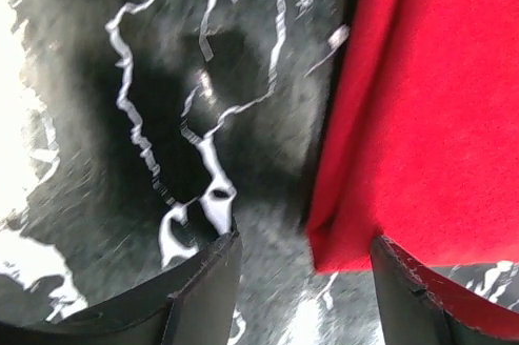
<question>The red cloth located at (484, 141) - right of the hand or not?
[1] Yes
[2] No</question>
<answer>1</answer>
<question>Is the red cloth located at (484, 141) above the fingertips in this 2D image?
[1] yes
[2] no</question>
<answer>1</answer>
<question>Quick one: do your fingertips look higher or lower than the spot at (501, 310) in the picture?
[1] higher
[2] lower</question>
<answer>1</answer>
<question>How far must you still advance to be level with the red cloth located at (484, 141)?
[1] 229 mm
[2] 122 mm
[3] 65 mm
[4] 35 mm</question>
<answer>4</answer>
